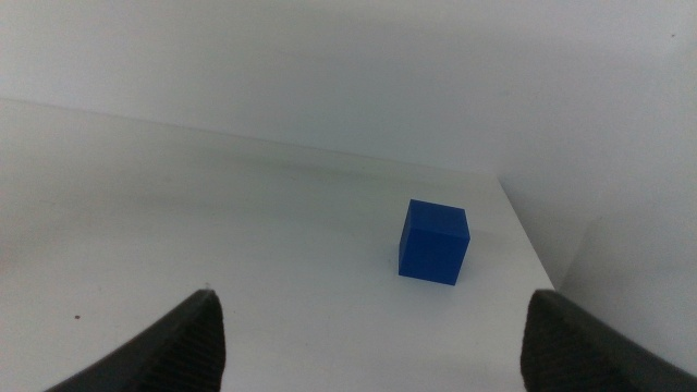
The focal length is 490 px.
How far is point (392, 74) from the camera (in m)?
0.60
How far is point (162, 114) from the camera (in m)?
0.63
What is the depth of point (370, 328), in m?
0.37
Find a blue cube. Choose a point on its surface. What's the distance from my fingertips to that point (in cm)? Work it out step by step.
Where the fingertips would meet: pixel (376, 326), depth ≈ 11.9 cm
Blue cube: pixel (435, 242), depth ≈ 40.1 cm
Ahead = object depth − fingertip depth = 40.1 − 11.9 = 28.2 cm
Right of the fingertips ≈ 6.4 cm
Down from the fingertips ≈ 0.7 cm
Straight-line distance = √(ahead² + right² + down²) = √(28.2² + 6.4² + 0.7²) = 28.9 cm
